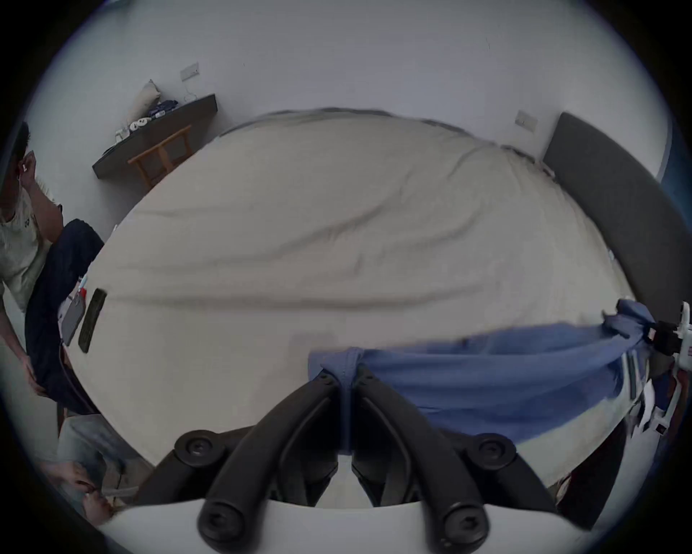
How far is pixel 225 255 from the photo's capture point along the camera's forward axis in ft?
0.94

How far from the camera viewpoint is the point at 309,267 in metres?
0.28

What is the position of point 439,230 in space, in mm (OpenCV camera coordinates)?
(165, -84, 333)

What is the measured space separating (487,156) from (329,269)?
2.969 feet

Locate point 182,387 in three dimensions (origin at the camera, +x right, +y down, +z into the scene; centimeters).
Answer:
(-20.0, 13.3, 17.3)

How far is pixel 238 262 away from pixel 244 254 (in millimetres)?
16

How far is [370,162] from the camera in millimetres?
484

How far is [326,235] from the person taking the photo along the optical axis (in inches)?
12.38

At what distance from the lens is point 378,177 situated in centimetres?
43.4

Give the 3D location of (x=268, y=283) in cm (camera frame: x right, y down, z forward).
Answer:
(-10.4, 0.7, 26.0)

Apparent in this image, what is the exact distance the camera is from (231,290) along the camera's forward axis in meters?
0.25

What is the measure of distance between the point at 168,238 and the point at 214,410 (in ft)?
1.16

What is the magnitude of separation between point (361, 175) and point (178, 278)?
1.406 feet

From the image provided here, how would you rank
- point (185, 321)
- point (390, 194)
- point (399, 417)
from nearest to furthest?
point (399, 417)
point (185, 321)
point (390, 194)

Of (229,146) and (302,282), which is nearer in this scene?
(302,282)

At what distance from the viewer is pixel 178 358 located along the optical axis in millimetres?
192

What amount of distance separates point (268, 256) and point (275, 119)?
3.290 ft

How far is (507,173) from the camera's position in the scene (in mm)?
569

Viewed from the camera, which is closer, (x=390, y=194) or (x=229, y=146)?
(x=390, y=194)

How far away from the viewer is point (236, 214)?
35.1 centimetres

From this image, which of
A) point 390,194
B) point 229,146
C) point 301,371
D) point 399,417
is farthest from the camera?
point 229,146

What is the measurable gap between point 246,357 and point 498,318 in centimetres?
33.2

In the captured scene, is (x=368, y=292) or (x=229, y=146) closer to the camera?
(x=368, y=292)
